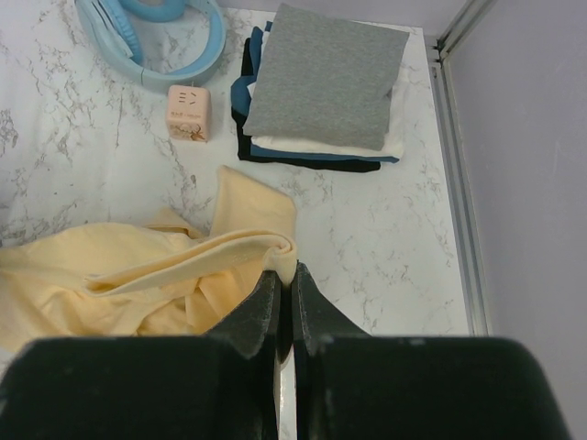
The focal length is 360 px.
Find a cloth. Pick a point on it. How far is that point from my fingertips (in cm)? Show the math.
Where the fingertips would meet: pixel (287, 271), depth ≈ 14.9 cm
Cloth: pixel (326, 78), depth ≈ 48.1 cm
Ahead = object depth − fingertip depth = 48.1 − 14.9 = 33.2 cm
Right of the fingertips ≈ 4.9 cm
Down from the fingertips ≈ -21.3 cm
Total distance = √(ahead² + right² + down²) = √(33.2² + 4.9² + (-21.3)²) = 39.7 cm
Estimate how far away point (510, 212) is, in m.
0.55
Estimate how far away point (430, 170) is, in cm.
59.0
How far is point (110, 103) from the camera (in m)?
0.53
